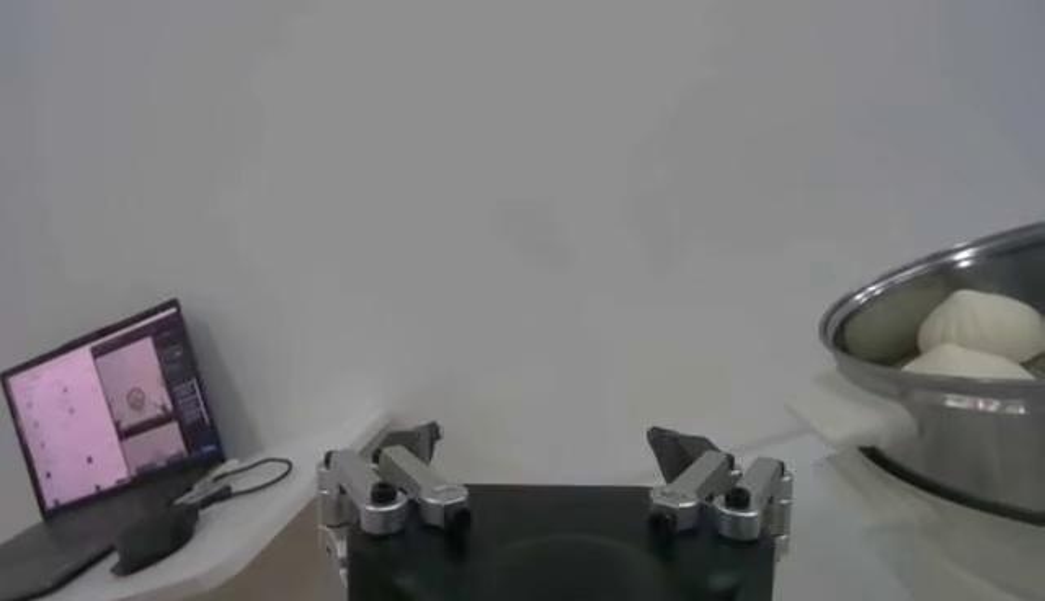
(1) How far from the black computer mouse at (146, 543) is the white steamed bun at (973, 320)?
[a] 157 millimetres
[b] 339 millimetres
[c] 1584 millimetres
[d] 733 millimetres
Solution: d
